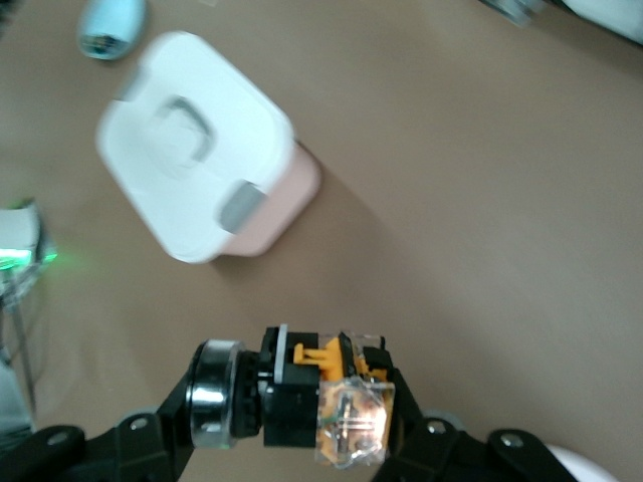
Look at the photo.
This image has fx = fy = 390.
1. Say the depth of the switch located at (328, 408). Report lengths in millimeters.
Around 118 mm
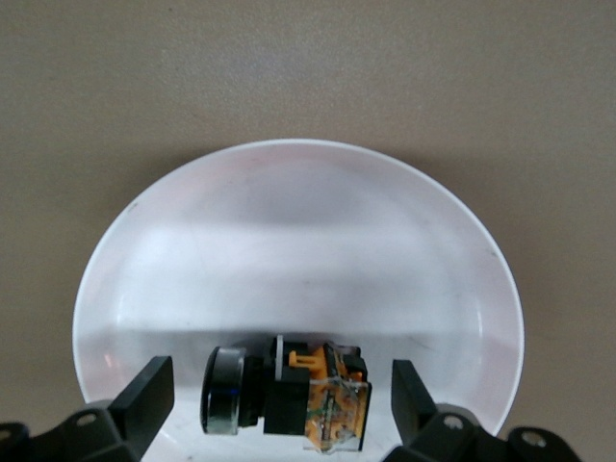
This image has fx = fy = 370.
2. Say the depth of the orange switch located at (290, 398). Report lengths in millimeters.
Around 147 mm
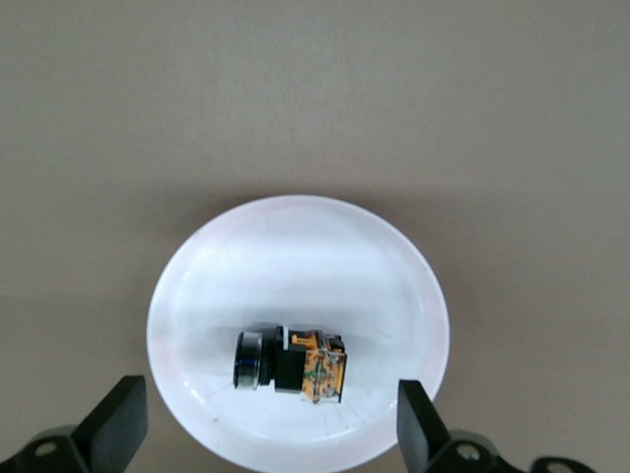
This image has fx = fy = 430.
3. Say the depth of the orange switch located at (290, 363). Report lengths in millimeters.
Around 253 mm
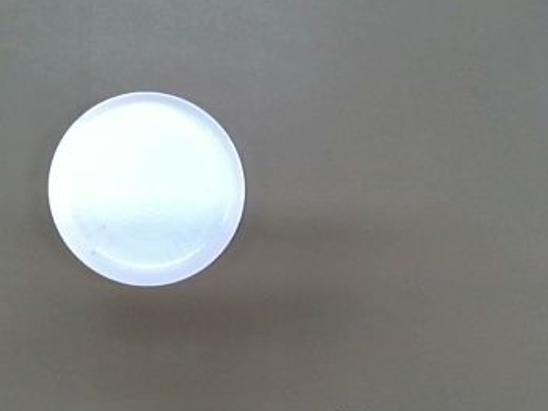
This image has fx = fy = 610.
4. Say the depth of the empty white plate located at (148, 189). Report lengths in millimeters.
Around 580 mm
